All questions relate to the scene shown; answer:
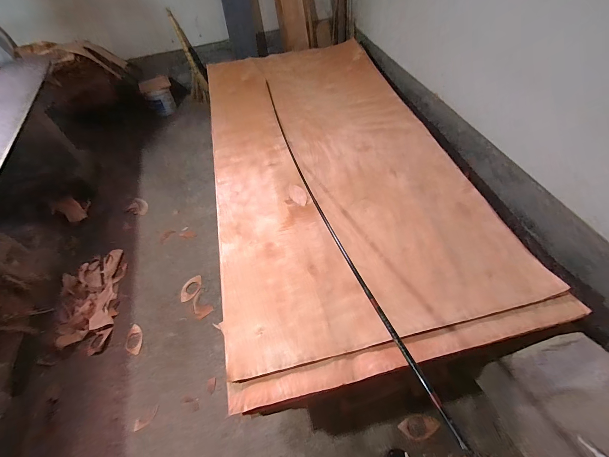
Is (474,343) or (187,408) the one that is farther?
(187,408)

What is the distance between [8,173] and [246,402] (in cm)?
214.9

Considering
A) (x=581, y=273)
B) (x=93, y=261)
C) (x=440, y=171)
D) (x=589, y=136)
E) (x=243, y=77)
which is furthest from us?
(x=243, y=77)

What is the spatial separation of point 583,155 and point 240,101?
6.190 ft

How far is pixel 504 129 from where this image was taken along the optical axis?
146.9cm

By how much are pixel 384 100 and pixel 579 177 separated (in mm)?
1336

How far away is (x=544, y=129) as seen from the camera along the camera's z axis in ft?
4.08

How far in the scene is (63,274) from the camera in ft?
5.30

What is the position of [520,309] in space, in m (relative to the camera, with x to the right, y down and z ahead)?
(0.807, 0.303, 1.024)

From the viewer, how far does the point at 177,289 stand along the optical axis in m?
1.63

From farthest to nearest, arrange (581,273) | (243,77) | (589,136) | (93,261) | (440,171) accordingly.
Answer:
(243,77) > (93,261) > (440,171) > (581,273) > (589,136)

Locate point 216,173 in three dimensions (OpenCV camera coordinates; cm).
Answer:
(-51.5, -32.5, 161.1)

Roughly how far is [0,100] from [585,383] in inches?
110.91

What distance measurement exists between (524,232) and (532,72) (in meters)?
0.78

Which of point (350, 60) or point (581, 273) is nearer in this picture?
point (581, 273)

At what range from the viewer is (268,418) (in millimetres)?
1180

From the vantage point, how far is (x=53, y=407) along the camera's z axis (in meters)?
1.29

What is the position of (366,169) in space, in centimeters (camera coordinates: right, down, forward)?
(34.3, -32.9, 152.1)

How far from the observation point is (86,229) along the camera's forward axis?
1937 millimetres

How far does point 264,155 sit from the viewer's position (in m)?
1.63

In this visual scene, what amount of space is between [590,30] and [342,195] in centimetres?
109.7

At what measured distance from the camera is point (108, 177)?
228.4 centimetres

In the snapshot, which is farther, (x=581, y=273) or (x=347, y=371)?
(x=581, y=273)
